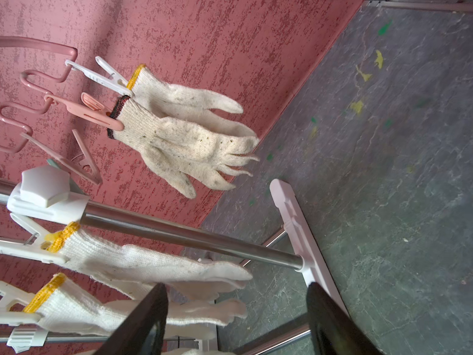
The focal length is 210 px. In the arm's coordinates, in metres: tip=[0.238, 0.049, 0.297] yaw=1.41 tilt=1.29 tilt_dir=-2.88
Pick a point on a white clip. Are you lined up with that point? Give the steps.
White clip: pixel (0, 315)
Spot straight below the gripper: (446, 319)
Error right in the picture ≈ -0.150 m
Error up in the picture ≈ -0.006 m
Picture right, in the arm's axes = (cos(yaw), sin(yaw)) = (cos(1.41), sin(1.41)) = (0.160, 0.987)
Picture up, in the arm's axes = (-sin(yaw), cos(yaw)) = (-0.987, 0.160)
Move = error right * picture right + error up * picture up = -0.150 * (0.160, 0.987) + (-0.006) * (-0.987, 0.160) = (-0.018, -0.149) m
Goal = tip + move = (0.238, 0.049) + (-0.018, -0.149) = (0.220, -0.100) m
Length of the move = sqrt((-0.018)^2 + (-0.149)^2) = 0.150 m
Lined up (within 0.02 m)? 0.150 >= 0.02, so no
